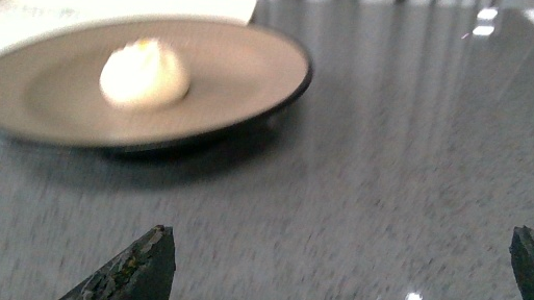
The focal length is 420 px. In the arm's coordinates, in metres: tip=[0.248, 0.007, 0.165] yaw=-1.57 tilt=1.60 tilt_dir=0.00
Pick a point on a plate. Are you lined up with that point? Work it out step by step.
Plate: pixel (39, 94)
Where the gripper would land if it went straight down: below the picture
Gap right in the picture ≈ -0.189 m
Gap up in the picture ≈ 0.188 m
Picture right, in the arm's axes = (cos(yaw), sin(yaw)) = (cos(-1.57), sin(-1.57)) = (0.001, -1.000)
Picture up, in the arm's axes = (-sin(yaw), cos(yaw)) = (1.000, 0.001)
Move = gap right × picture right + gap up × picture up = -0.189 × (0.001, -1.000) + 0.188 × (1.000, 0.001) = (0.188, 0.189) m
Goal = tip + move = (0.248, 0.007) + (0.188, 0.189) = (0.436, 0.196) m
Length of the move = √(0.188² + 0.189²) = 0.267 m
Lined up (within 0.02 m)? 0.267 ≥ 0.02, so no
